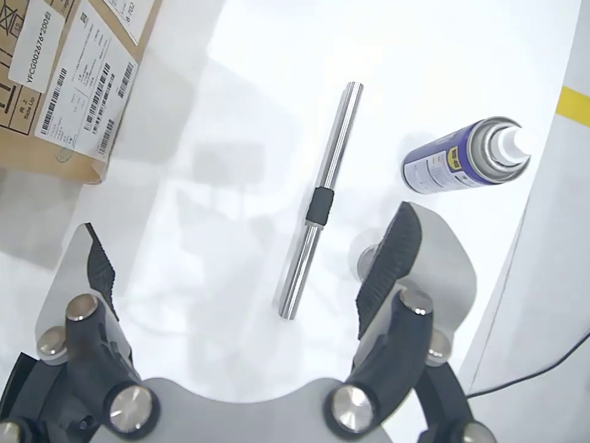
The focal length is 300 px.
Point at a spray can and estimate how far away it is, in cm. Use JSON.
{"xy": [463, 161], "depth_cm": 19.2}
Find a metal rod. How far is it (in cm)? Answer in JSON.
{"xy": [322, 199], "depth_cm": 26.4}
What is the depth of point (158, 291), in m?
0.280
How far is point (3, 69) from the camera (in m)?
0.146
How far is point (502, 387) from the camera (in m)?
0.780
